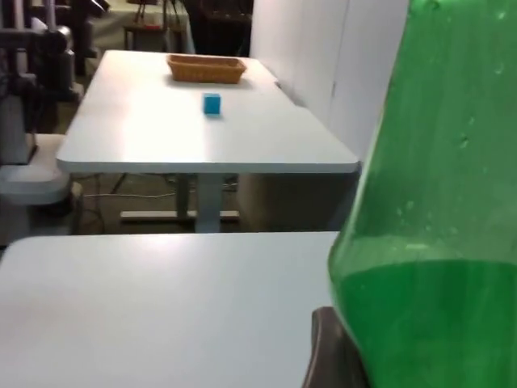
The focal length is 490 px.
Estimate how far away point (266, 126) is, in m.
1.455
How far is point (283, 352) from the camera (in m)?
0.588
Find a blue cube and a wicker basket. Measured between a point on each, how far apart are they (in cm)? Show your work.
Blue cube: at (211, 103), depth ≈ 152.5 cm
Wicker basket: at (206, 68), depth ≈ 191.0 cm
Offset in the image plane ≈ 22.2 cm
Depth offset = 191.0 − 152.5 = 38.5 cm
Distance = √(offset in the image plane² + depth offset²) = √(22.2² + 38.5²) = 44.4 cm
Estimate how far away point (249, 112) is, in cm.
157.9
